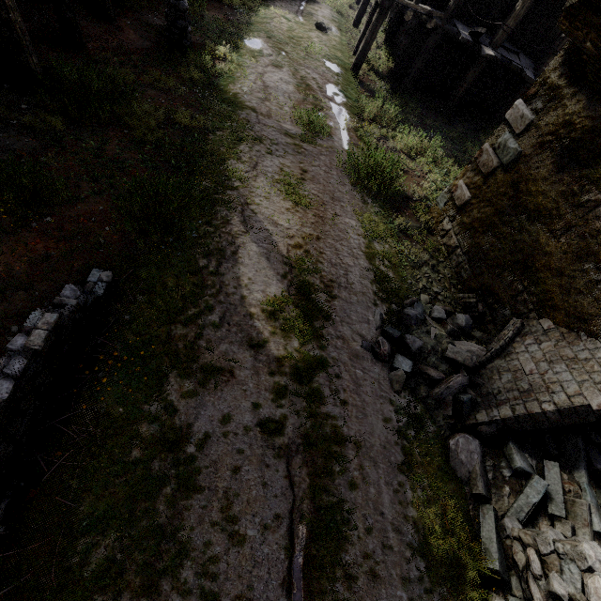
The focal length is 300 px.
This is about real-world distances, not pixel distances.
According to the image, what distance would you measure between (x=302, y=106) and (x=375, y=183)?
4.31 meters

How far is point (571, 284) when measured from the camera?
478cm

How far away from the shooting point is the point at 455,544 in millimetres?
3639

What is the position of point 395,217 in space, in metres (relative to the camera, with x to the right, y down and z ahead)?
(2.52, -2.20, 7.94)

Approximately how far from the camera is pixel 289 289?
5.31m

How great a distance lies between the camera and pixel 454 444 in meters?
4.39

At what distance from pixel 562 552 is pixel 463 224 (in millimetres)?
5985

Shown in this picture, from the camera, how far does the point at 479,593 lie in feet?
11.2

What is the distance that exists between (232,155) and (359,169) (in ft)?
10.9

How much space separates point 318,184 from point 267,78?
5.66 meters

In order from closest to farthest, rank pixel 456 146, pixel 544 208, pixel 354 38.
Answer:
pixel 544 208
pixel 456 146
pixel 354 38

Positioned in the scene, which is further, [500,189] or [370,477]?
[500,189]

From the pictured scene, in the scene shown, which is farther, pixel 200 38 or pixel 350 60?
pixel 350 60

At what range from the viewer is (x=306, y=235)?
6.30 m

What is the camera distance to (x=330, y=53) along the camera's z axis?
1355cm

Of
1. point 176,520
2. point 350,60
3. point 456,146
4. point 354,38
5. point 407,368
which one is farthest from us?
point 354,38

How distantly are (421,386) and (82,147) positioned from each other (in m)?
7.90

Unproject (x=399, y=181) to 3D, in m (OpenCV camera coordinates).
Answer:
(2.85, -3.42, 8.65)

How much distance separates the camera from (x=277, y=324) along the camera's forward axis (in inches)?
190

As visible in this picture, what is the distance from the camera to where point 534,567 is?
3.37 metres

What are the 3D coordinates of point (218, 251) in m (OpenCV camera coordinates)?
(-1.46, -0.87, 5.33)

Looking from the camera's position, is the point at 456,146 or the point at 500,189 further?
the point at 456,146

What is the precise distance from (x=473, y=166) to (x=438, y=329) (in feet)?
13.6
